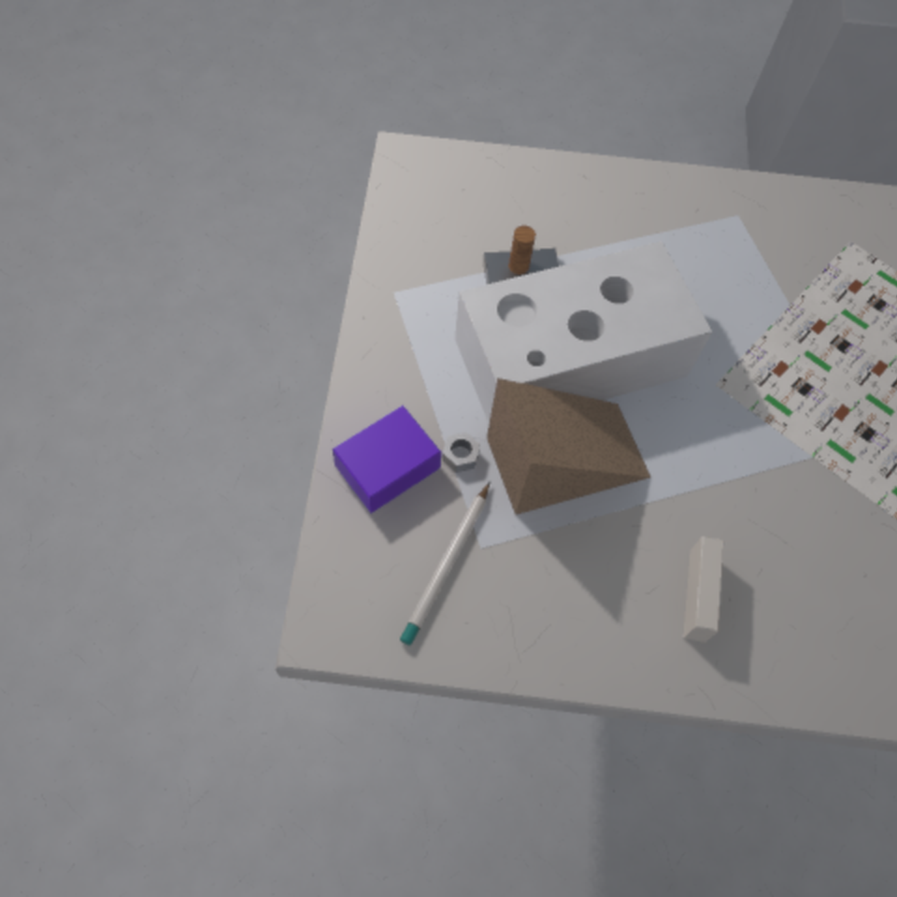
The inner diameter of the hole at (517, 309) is 3.1 centimetres.
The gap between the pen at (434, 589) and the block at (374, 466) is 3.6 centimetres.
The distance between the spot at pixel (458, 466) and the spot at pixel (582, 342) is 13.0 centimetres.
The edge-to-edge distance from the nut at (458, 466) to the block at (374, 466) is 0.5 centimetres.
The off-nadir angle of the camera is 27°.
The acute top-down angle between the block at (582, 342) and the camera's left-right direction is 19°.
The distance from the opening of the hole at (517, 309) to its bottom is 0.9 centimetres.
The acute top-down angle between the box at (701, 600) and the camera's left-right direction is 79°.
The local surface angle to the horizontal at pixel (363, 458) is 0°.
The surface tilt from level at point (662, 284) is 0°.
